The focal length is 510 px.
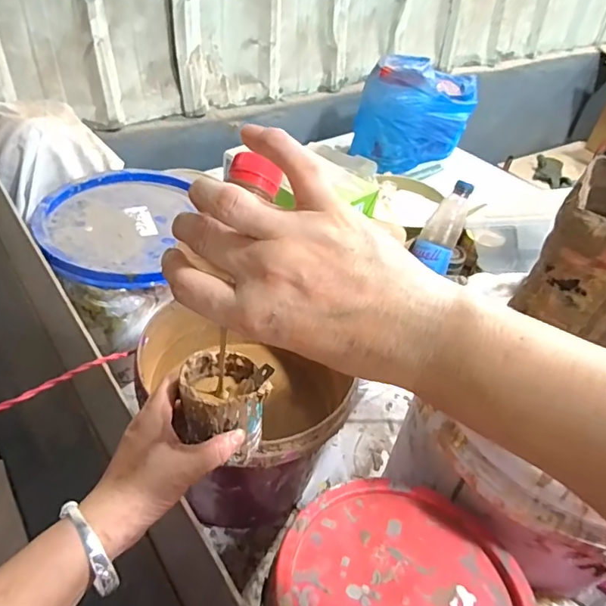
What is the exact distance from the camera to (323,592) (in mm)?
369

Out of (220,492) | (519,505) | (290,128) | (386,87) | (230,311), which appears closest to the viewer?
(230,311)

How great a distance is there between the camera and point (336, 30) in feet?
4.54

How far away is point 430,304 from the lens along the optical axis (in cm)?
22.4

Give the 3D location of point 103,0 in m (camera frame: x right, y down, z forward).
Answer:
(-0.409, -0.615, 1.018)

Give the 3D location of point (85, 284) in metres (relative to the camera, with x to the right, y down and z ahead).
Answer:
(-0.262, -0.021, 0.588)

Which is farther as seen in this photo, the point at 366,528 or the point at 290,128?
the point at 290,128

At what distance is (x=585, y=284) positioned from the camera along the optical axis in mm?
319

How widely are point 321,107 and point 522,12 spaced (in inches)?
33.73

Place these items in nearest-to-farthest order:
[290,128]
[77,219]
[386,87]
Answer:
1. [77,219]
2. [386,87]
3. [290,128]

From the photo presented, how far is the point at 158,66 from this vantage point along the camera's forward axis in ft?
3.76

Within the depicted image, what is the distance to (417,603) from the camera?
0.37 meters

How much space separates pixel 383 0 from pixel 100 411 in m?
1.37

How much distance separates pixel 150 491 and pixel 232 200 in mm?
209

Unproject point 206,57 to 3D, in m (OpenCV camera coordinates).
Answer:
(-0.233, -0.580, 1.203)

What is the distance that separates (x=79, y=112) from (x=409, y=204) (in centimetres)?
73.8

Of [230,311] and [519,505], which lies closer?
[230,311]

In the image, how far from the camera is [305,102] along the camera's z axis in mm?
1431

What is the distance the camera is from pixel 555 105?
2185 mm

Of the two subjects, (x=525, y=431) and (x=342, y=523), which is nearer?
(x=525, y=431)

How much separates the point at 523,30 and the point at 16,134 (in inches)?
69.50

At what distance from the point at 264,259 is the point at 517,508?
0.984 feet

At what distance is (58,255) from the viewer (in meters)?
0.59
